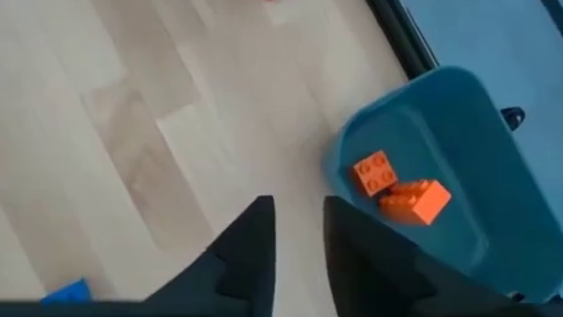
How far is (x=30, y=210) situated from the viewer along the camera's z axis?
0.32 meters

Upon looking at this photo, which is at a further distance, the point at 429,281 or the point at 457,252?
the point at 457,252

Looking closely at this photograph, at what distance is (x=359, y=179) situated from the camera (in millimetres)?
382

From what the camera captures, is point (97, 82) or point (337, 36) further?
point (337, 36)

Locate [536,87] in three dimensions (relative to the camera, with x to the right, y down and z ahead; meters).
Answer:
(0.876, -0.244, 1.484)

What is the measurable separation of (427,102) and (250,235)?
35.5 cm

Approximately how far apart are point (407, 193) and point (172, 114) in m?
0.22

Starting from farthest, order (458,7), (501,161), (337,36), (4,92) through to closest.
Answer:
(458,7) > (337,36) > (501,161) > (4,92)

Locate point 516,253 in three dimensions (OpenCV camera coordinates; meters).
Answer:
(0.214, 0.087, 0.394)

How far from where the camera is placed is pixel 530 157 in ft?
4.75

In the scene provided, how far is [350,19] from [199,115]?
7.13 inches

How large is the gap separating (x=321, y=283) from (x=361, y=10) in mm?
270

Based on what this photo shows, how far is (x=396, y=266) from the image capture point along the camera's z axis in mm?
72

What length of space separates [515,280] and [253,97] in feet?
0.93

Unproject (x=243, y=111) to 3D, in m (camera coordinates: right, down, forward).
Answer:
(-0.036, -0.043, 0.380)

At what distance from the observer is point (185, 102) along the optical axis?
36.6 cm

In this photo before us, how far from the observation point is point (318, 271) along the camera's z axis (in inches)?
15.09

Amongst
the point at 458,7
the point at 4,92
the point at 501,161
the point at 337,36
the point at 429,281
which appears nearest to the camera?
the point at 429,281

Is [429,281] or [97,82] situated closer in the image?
[429,281]

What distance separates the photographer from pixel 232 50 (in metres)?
0.38

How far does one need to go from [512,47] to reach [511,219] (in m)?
1.30

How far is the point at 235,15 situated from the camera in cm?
38.7

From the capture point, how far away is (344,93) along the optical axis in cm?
40.9
